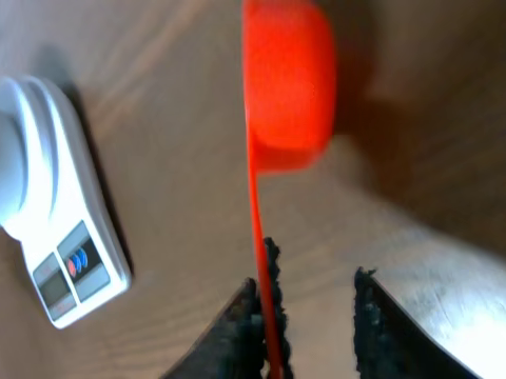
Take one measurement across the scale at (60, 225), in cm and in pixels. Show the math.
True size ≈ 20.5 cm
Edges: (9, 79), (87, 313)
Size in the image = sqrt((87 - 9)^2 + (313 - 79)^2) = 247 px
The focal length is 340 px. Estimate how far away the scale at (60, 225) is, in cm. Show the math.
Distance = focal length * true size / size in the image = 340 * 20.5 / 247 = 28.2 cm
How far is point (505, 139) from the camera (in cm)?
11.5
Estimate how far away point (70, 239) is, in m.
0.276
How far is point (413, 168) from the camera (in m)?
0.134
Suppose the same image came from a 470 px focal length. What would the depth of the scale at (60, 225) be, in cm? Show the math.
Distance = focal length * true size / size in the image = 470 * 20.5 / 247 = 39.0 cm
